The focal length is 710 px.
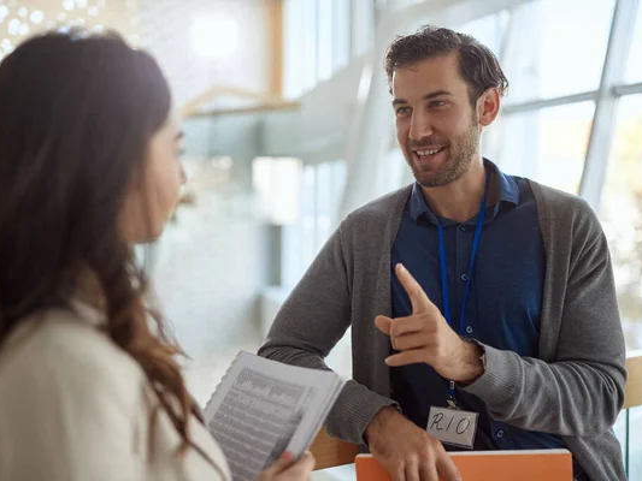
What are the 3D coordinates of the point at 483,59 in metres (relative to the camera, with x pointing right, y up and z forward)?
(0.43, 0.48, 1.88)

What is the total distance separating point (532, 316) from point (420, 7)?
309cm

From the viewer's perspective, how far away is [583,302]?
1612 millimetres

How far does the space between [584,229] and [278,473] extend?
100cm

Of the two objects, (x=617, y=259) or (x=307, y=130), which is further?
(x=307, y=130)

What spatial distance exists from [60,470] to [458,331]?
1141 mm

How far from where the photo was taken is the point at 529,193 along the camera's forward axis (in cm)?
177

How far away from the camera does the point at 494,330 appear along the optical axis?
1.65 metres

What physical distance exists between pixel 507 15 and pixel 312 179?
9.90ft

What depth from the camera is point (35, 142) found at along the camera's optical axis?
787mm

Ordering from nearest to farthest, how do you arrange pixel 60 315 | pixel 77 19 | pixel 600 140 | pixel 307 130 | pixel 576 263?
pixel 60 315 → pixel 576 263 → pixel 600 140 → pixel 77 19 → pixel 307 130

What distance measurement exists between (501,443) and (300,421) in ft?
2.30

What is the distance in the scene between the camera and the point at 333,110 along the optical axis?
20.3 feet

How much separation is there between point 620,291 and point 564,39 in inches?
54.1

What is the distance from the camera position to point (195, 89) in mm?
7100

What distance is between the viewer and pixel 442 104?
1.85m

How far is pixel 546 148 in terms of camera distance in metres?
4.06

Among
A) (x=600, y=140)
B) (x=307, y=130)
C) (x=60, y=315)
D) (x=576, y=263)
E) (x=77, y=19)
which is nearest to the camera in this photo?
(x=60, y=315)

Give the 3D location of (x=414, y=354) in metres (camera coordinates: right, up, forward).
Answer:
(0.18, -0.22, 1.35)

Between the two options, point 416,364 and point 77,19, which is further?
point 77,19

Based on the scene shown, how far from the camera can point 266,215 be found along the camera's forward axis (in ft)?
25.0

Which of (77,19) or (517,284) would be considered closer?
(517,284)

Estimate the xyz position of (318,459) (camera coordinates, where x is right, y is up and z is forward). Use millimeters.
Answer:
(-6, -502, 1615)
